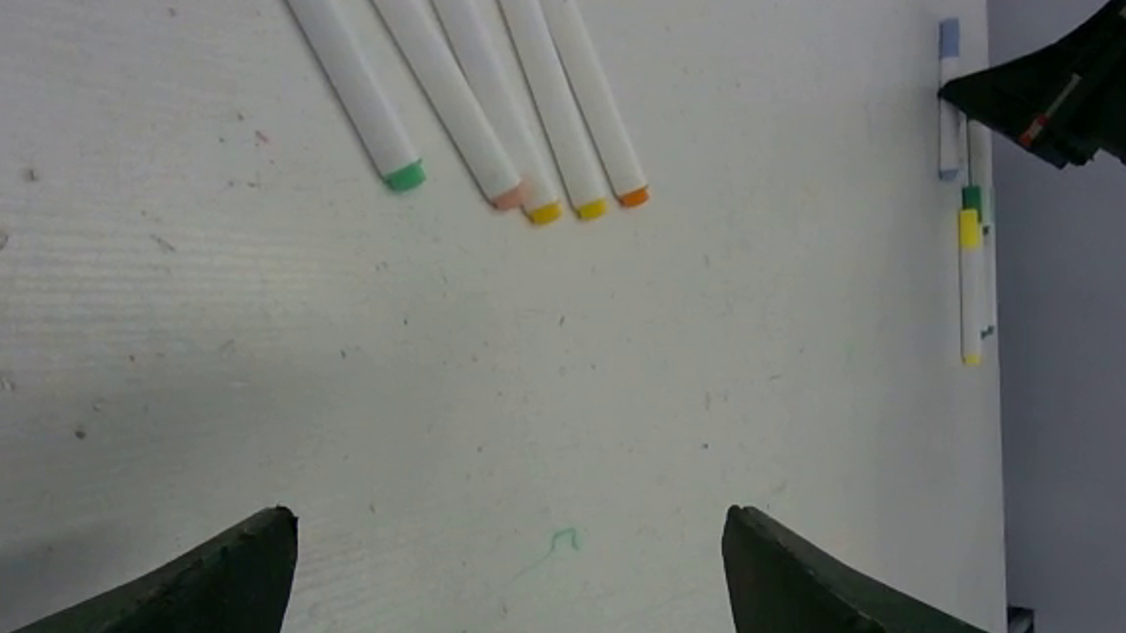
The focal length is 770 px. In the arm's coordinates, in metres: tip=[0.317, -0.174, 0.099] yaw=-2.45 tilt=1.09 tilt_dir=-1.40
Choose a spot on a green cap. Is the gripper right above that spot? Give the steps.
Green cap: at (407, 178)
Spot straight below the gripper: (303, 487)
Gap right in the picture ≈ 0.028 m
Gap up in the picture ≈ 0.091 m
Picture right, in the arm's axes = (cos(yaw), sin(yaw)) = (cos(-2.45), sin(-2.45)) = (-0.770, -0.638)
Picture up, in the arm's axes = (-sin(yaw), cos(yaw)) = (0.638, -0.770)
Move = gap right × picture right + gap up × picture up = 0.028 × (-0.770, -0.638) + 0.091 × (0.638, -0.770) = (0.036, -0.088) m
Goal = tip + move = (0.317, -0.174) + (0.036, -0.088) = (0.353, -0.262) m
Length of the move = √(0.036² + (-0.088)²) = 0.095 m
Lined up (within 0.02 m)? 0.095 ≥ 0.02, so no
